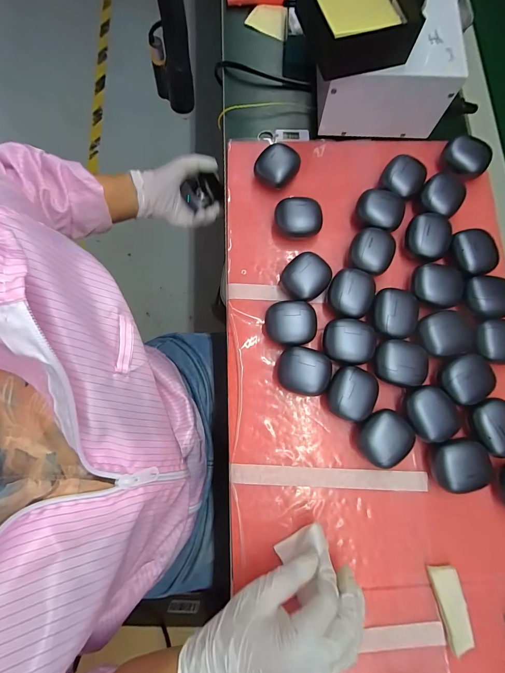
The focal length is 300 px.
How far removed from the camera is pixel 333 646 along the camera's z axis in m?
0.236

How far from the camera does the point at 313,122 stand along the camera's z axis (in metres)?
0.447

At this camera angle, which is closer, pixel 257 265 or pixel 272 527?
pixel 272 527

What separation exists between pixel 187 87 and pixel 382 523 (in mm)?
594

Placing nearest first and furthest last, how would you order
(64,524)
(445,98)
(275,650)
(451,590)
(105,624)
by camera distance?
(64,524)
(275,650)
(451,590)
(105,624)
(445,98)

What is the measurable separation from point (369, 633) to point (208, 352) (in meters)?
0.392

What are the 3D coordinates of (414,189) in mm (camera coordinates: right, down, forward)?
(203, -184, 380)

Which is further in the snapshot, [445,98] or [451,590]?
[445,98]

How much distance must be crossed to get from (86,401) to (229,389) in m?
0.166

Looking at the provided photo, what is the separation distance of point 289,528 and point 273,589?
6.5cm

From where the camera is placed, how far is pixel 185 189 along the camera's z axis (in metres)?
0.464

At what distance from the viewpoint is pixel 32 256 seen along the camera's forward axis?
19.4 centimetres

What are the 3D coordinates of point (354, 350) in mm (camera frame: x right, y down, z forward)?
(111, 15, 329)

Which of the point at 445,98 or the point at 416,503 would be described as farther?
the point at 445,98

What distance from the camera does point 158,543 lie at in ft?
1.024

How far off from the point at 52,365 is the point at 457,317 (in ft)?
1.255

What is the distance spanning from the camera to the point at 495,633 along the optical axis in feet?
0.965

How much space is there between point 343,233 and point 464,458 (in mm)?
279

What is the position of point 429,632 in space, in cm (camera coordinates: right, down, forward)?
(17.1, 28.6, 29.4)

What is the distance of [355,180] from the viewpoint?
38.9 cm

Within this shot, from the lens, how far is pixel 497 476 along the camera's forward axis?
314 millimetres

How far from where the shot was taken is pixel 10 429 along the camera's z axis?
0.186m

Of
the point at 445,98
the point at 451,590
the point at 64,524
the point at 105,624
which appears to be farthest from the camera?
the point at 445,98
